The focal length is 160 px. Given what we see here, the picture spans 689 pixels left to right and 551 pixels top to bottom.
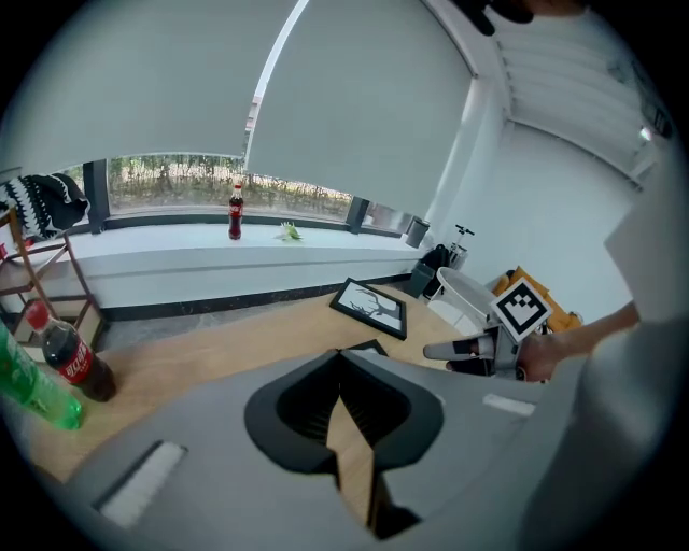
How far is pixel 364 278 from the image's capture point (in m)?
1.306

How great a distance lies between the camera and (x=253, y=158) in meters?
0.611

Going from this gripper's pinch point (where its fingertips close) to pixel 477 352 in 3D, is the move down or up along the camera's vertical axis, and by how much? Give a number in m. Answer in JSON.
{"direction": "down", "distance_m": 0.053}

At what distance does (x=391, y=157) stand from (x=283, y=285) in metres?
1.143

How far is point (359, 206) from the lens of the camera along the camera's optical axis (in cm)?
116.5

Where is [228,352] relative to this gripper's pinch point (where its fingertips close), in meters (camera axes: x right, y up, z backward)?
(-0.199, -0.080, -0.116)

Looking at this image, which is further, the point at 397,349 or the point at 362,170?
the point at 362,170

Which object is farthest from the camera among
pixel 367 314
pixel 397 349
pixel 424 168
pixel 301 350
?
pixel 424 168

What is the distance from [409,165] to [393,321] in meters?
1.302

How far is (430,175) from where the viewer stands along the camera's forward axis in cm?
131.5

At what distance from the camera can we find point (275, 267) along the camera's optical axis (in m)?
0.795

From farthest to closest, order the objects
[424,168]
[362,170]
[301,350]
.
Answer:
[424,168] → [362,170] → [301,350]

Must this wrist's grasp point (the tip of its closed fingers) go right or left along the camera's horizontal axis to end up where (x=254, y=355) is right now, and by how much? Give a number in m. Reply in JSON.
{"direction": "left", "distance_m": 0.157}

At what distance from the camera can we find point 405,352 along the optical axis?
33.9 cm

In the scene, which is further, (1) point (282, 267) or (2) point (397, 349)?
(1) point (282, 267)

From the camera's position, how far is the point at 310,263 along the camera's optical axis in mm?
908

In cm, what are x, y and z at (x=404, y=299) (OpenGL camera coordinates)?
(21.1, -8.9, -52.8)

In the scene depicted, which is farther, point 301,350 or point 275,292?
point 275,292

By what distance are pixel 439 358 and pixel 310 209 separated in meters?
1.157

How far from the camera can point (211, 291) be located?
0.665m

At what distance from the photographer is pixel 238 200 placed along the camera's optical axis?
0.584 m

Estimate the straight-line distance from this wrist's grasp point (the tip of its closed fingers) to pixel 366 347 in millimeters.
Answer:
236

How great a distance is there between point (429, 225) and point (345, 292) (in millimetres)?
1436

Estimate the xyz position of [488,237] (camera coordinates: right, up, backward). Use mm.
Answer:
(2143, 534, -1885)

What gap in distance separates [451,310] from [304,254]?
115.5 centimetres

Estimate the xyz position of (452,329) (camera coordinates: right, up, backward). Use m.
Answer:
(0.365, -0.187, -0.462)

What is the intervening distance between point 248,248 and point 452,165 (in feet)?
6.528
